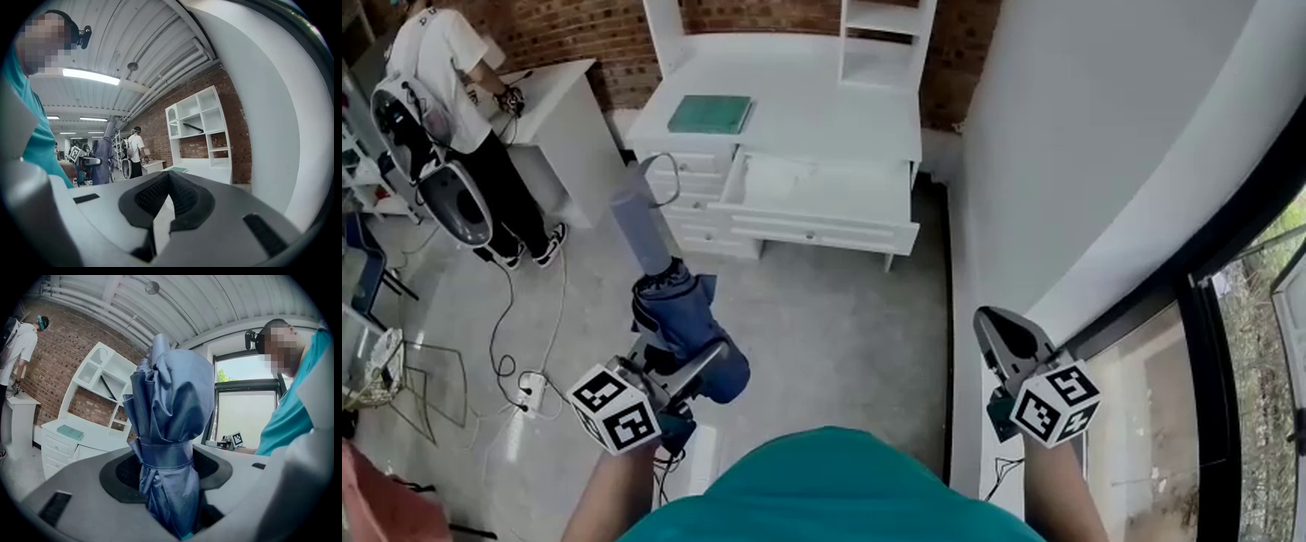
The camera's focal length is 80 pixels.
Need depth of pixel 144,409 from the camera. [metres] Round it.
0.07 m
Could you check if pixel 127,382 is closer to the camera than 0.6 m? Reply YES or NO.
NO
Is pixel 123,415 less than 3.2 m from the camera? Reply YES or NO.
YES
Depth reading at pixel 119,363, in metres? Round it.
1.12 m
